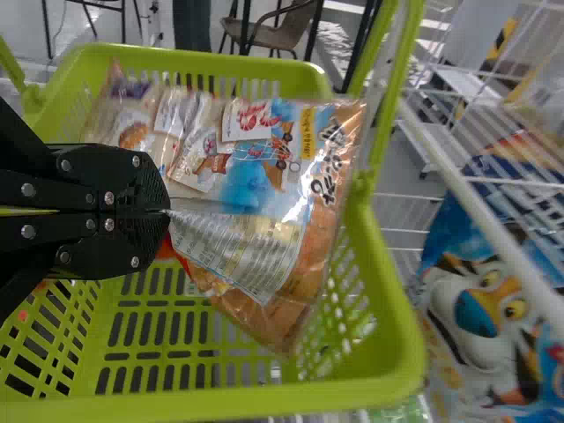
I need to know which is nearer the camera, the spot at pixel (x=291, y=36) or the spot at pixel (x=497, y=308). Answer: the spot at pixel (x=497, y=308)
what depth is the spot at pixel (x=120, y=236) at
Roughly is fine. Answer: roughly 14 centimeters
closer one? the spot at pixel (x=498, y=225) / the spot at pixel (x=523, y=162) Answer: the spot at pixel (x=498, y=225)
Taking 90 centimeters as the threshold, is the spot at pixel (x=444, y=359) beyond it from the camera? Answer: no
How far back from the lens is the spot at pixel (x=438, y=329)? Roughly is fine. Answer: roughly 40 centimeters
